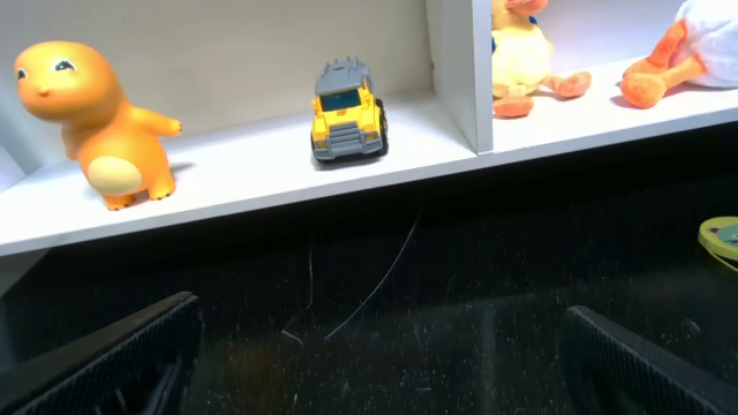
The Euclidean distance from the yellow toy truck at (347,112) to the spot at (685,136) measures 0.383m.
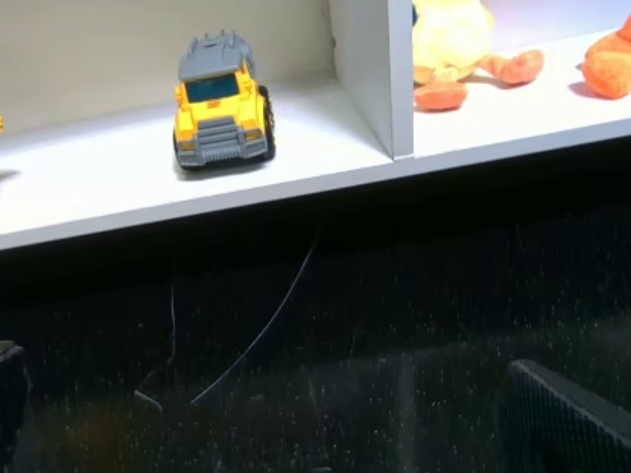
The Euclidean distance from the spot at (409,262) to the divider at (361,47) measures 0.151m.
